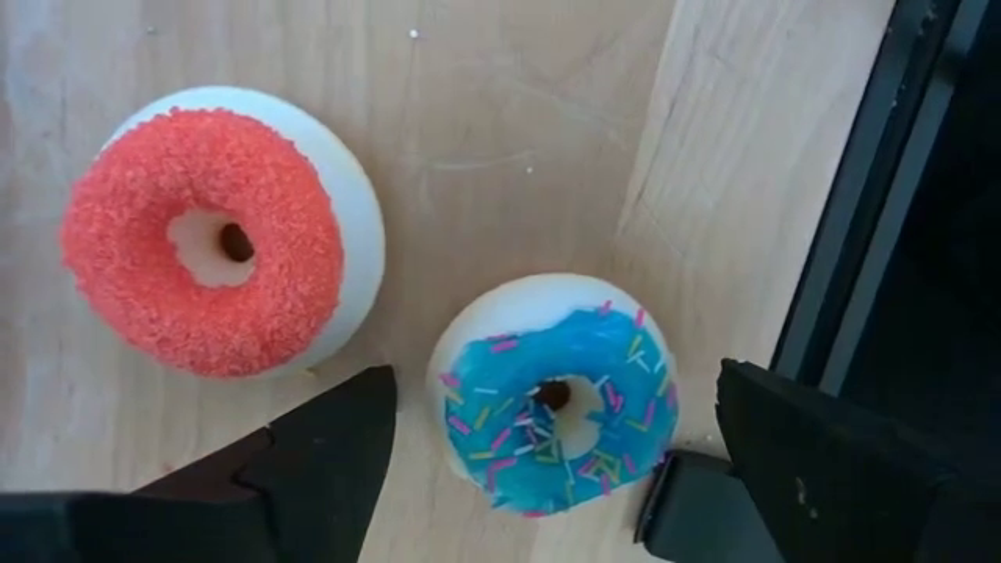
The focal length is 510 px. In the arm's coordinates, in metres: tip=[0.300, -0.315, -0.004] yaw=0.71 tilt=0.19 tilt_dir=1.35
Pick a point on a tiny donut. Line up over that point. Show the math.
Tiny donut: at (554, 391)
Spot straight below the gripper: (551, 374)
Gap right in the picture ≈ -0.001 m
Gap up in the picture ≈ -0.001 m
Picture right, in the arm's axes = (cos(yaw), sin(yaw)) = (cos(0.71), sin(0.71)) = (0.758, 0.652)
Picture up, in the arm's axes = (-sin(yaw), cos(yaw)) = (-0.652, 0.758)
Move = gap right * picture right + gap up * picture up = -0.001 * (0.758, 0.652) + (-0.001) * (-0.652, 0.758) = (0.000, -0.001) m
Target = tip + move = (0.300, -0.315) + (0.000, -0.001) = (0.300, -0.316) m
Distance to move = sqrt(0.000^2 + (-0.001)^2) = 0.001 m
Lined up before the move (within 0.02 m)? 0.001 < 0.02, so yes
